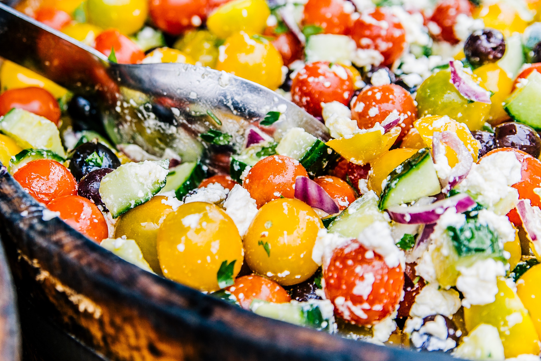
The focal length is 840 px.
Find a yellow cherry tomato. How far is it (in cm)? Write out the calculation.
Pixel: (199, 246)
Edge pixels: (168, 213), (232, 279)
Apparent span = √((232 - 168)² + (279 - 213)²) = 92 px
Physical span ≈ 2.9 cm
Depth = focal length · physical span / apparent span = 840 · 2.9 / 92 = 26.5 cm
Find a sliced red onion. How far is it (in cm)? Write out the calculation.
Pixel: (430, 210)
Edge pixels: (390, 217), (474, 201)
Apparent span = √((474 - 390)² + (217 - 201)²) = 86 px
Physical span ≈ 2.7 cm
Depth = focal length · physical span / apparent span = 840 · 2.7 / 86 = 26.4 cm
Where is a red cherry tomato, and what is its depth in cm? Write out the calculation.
Pixel: (362, 284)
Edge pixels: (332, 253), (390, 314)
Apparent span = √((390 - 332)² + (314 - 253)²) = 84 px
Physical span ≈ 2.5 cm
Depth = focal length · physical span / apparent span = 840 · 2.5 / 84 = 25.0 cm
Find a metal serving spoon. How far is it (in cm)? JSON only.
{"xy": [59, 59], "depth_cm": 34.0}
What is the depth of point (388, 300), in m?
0.253
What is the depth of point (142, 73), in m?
0.329
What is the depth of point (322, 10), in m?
0.377
